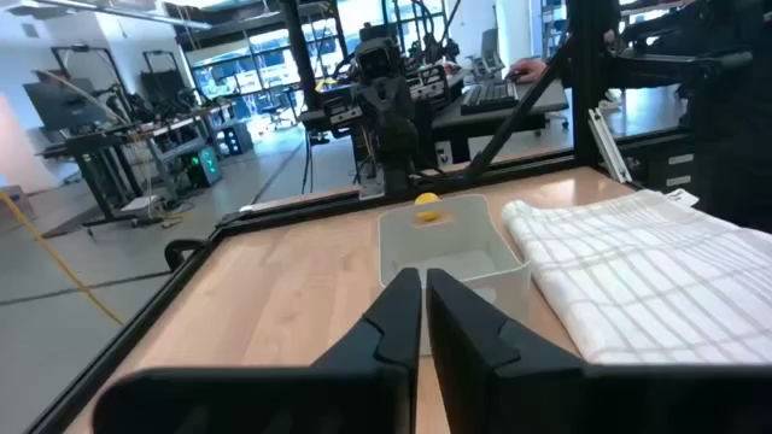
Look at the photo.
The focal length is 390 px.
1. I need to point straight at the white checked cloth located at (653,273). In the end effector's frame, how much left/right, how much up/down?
Right: 9.8 inches, down: 4.8 inches.
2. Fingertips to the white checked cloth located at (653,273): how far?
14.6 inches.
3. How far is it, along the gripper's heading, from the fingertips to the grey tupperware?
14.9 inches.
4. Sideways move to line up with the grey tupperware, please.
Right: 3.0 inches.
